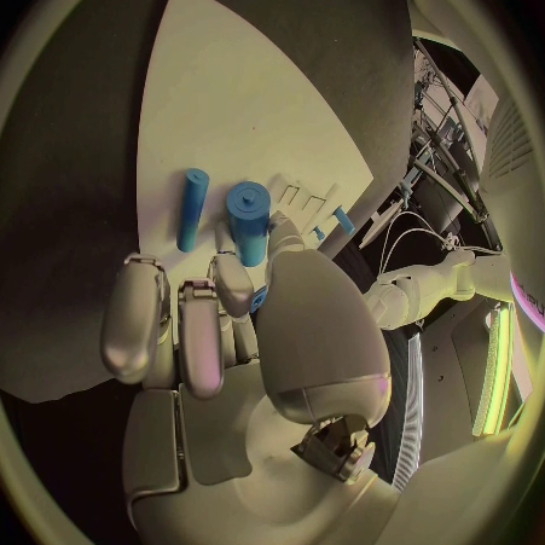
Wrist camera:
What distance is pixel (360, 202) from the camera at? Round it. About 37 cm from the camera.
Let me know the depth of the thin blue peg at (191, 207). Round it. 9 cm or so.
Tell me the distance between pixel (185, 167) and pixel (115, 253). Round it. ~7 cm
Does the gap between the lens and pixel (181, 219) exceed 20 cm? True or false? False
